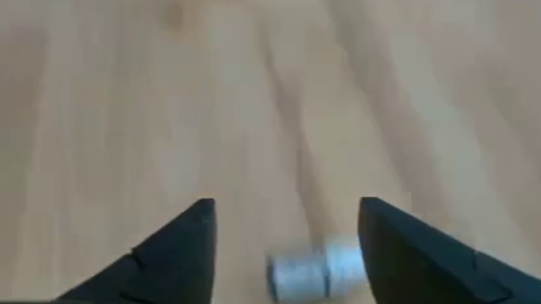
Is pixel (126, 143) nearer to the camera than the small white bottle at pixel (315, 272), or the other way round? the small white bottle at pixel (315, 272)
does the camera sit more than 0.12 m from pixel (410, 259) no
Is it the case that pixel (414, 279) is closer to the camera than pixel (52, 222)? yes
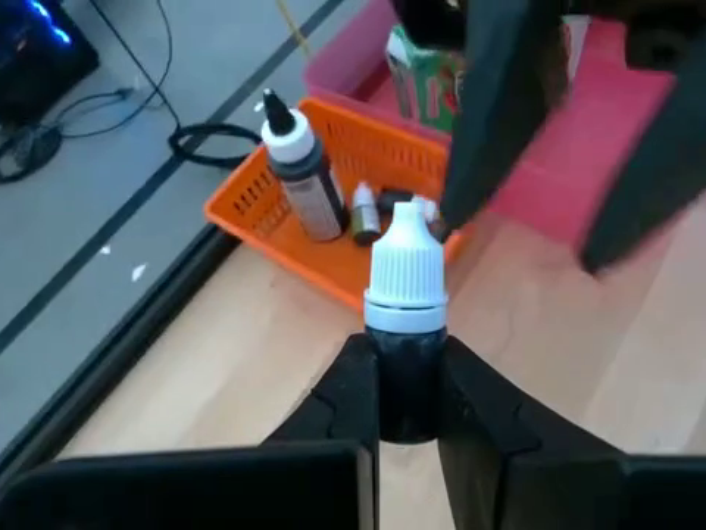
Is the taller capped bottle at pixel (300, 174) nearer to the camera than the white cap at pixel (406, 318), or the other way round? the white cap
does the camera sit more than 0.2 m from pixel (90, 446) yes
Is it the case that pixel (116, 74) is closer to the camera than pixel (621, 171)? no
